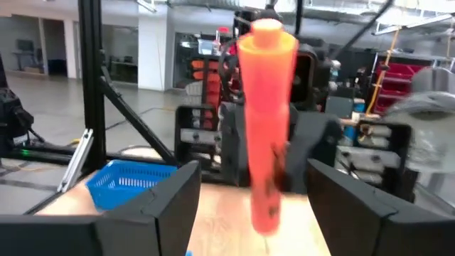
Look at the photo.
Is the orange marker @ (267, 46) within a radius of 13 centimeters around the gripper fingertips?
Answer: yes
